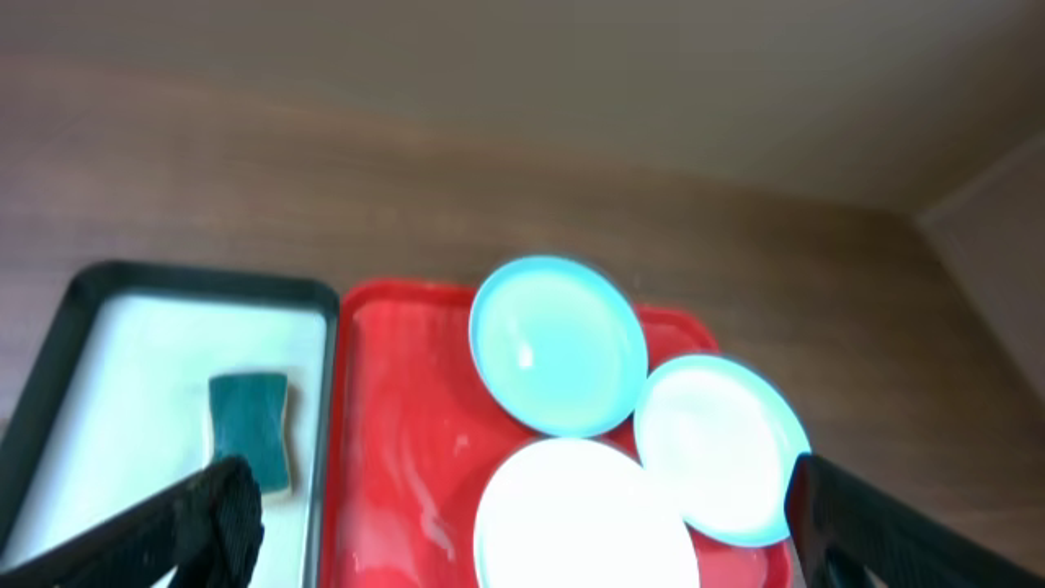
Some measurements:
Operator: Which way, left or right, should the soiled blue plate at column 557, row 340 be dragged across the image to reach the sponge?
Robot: left
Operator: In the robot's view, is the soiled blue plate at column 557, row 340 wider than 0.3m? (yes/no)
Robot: no
